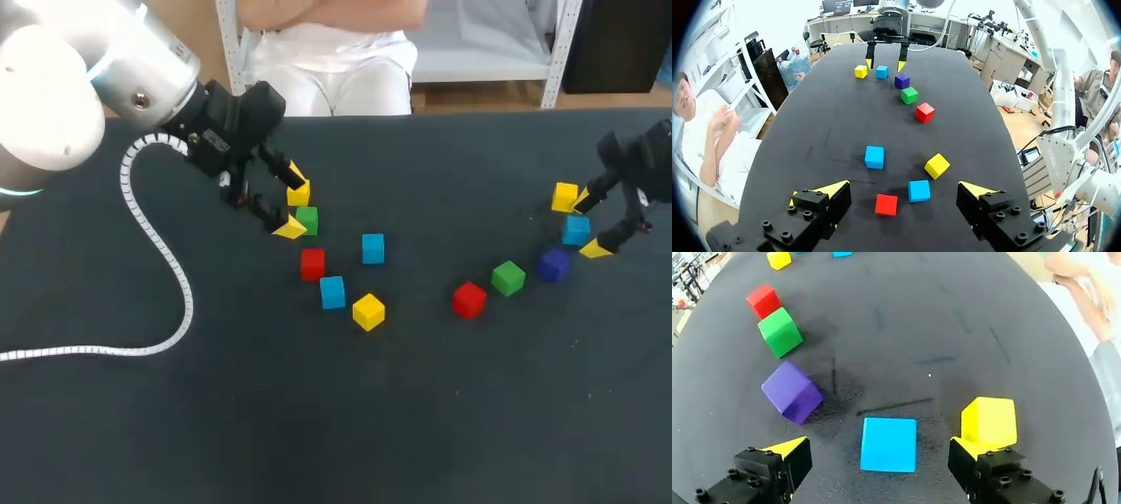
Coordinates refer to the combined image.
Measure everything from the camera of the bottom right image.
(1) Could you tell me the width of the blue cube at pixel [887, 445]?
(A) 31 millimeters
(B) 14 millimeters
Solution: (A) 31 millimeters
(2) Checking: how far is the blue cube at pixel [887, 445] from my camera right now?
(A) 102 millimeters
(B) 61 millimeters
Solution: (A) 102 millimeters
